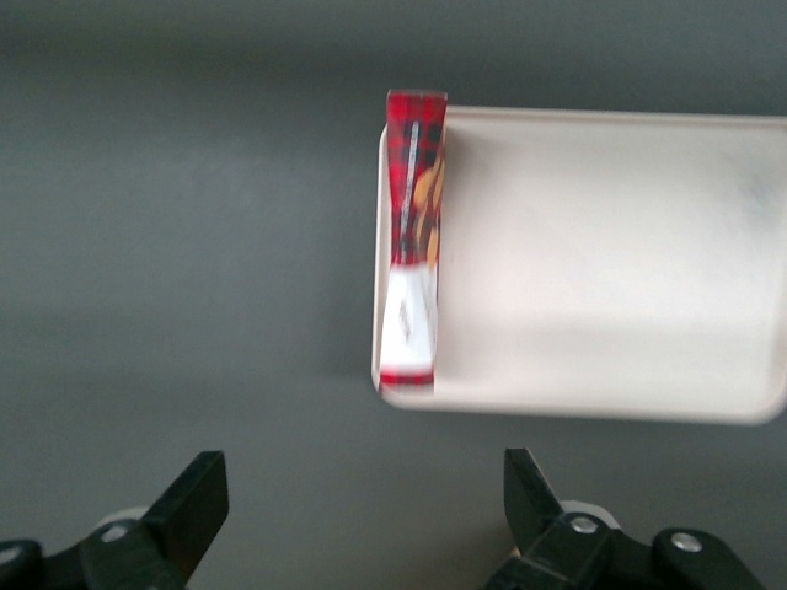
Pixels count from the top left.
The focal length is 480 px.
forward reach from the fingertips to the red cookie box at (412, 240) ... 7.1 inches
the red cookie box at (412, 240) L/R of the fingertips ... right
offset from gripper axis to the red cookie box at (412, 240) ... 0.9 inches right, 2.6 inches up
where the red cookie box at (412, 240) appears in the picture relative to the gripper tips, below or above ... above
